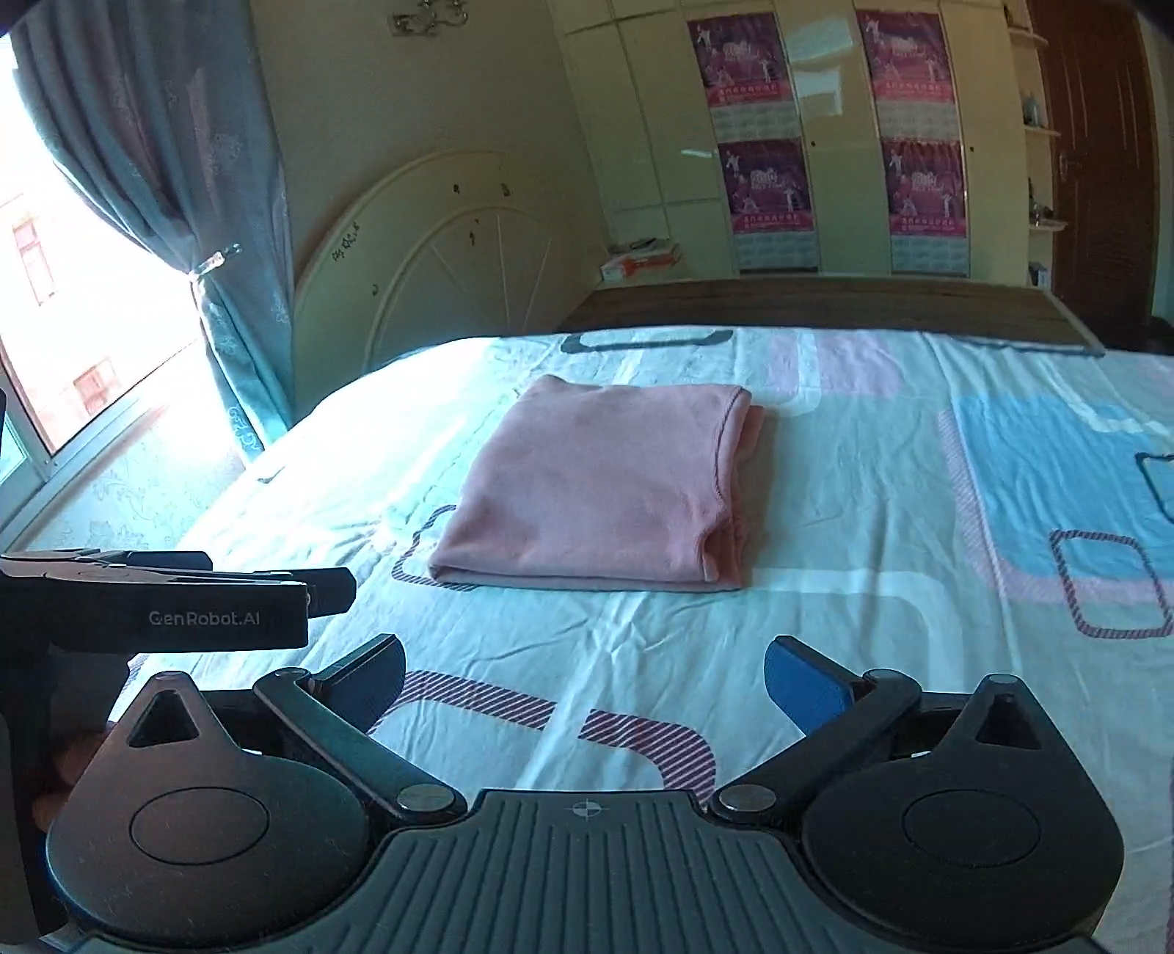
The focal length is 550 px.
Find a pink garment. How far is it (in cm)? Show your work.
Location: (593, 488)
Opposite edges: (467, 477), (737, 492)
Span in pixels = √((737 − 467)² + (492 − 477)²) = 270 px
True span ≈ 23.4 cm
Distance from the camera = focal length × true span ÷ span in pixels = 550 × 23.4 ÷ 270 = 47.7 cm
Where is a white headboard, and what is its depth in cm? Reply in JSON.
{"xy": [462, 243], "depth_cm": 143.1}
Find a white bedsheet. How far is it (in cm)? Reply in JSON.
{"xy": [955, 511], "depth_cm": 37.1}
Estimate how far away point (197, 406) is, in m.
0.85
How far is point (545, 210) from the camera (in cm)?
185.1
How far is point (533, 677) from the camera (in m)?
0.36
